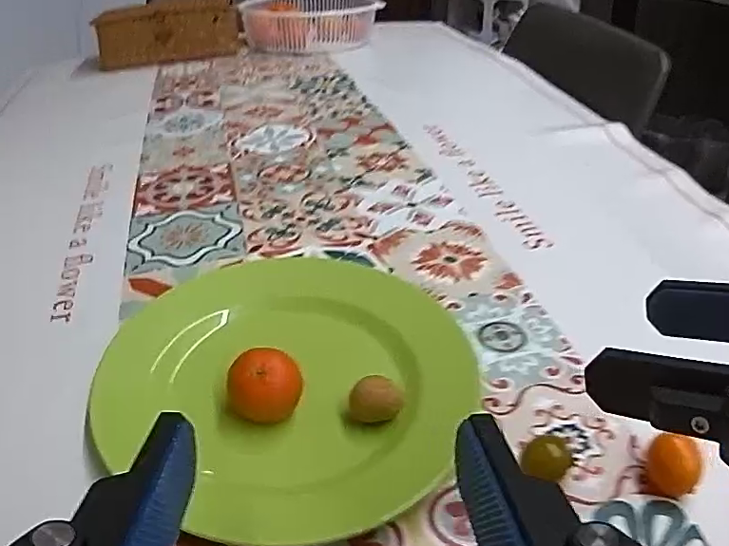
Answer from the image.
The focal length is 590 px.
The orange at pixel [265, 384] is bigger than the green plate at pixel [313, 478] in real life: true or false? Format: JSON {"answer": "false"}
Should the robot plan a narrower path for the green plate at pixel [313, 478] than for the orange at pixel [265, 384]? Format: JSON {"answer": "no"}
